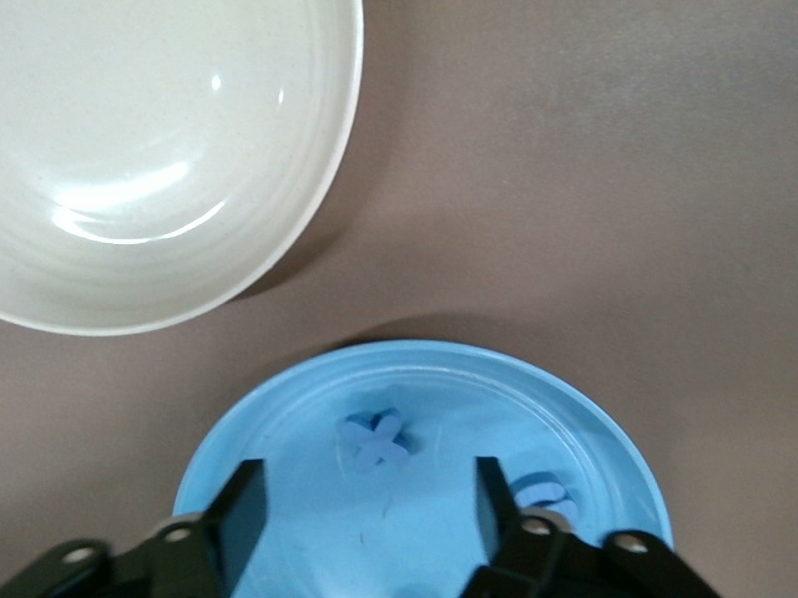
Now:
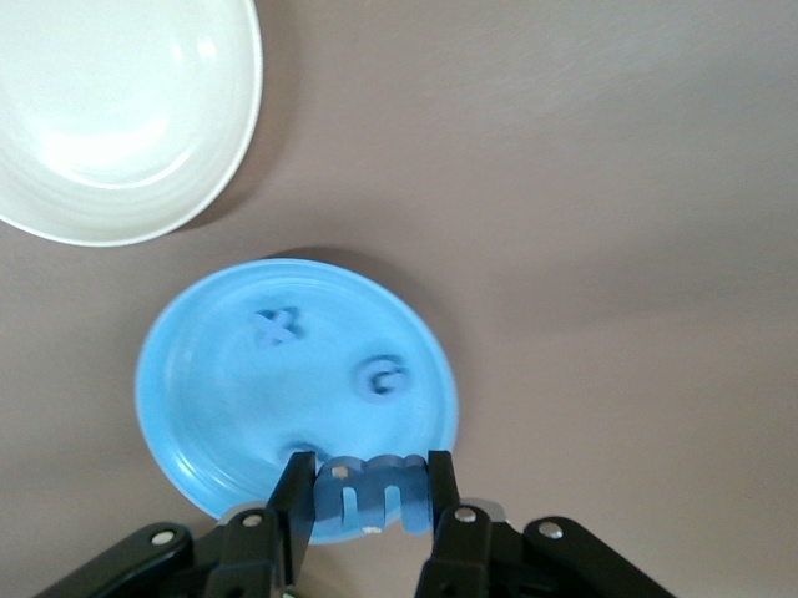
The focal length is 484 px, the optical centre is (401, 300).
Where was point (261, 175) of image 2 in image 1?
[351, 209]
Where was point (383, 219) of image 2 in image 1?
[541, 266]
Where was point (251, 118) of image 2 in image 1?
[347, 118]
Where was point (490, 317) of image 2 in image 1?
[709, 405]
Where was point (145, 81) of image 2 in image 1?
[176, 80]
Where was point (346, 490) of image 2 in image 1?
out of view
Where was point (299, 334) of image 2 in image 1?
[413, 446]
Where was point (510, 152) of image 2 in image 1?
[747, 149]
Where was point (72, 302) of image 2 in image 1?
[79, 410]
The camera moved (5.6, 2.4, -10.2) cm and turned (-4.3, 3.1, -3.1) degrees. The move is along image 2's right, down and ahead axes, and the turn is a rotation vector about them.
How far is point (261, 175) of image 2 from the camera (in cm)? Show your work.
Same point in image 1: (351, 209)
Lens distortion: small
Without the rotation = (351, 209) rotated by (4.3, -3.1, 3.1) degrees = (329, 167)
Shift in x = 329 - 261 = 68 px
Pixels from centre = 329 - 401 = -72 px
Depth = (focal length × move right - pixels from centre × move ahead) / shift = (484 × 5.6 - (-72) × (-10.2)) / 68 = (2710.4 - 734.4) / 68 = 1976 / 68 = 29.1 cm
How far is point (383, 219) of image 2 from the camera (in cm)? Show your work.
Same point in image 1: (541, 266)
Lens distortion: small
Without the rotation = (541, 266) rotated by (4.3, -3.1, 3.1) degrees = (517, 237)
Shift in x = 517 - 383 = 134 px
Pixels from centre = 517 - 401 = 116 px
Depth = (focal length × move right - pixels from centre × move ahead) / shift = (484 × 5.6 - 116 × (-10.2)) / 134 = (2710.4 - (-1183.2)) / 134 = 3893.6 / 134 = 29.1 cm
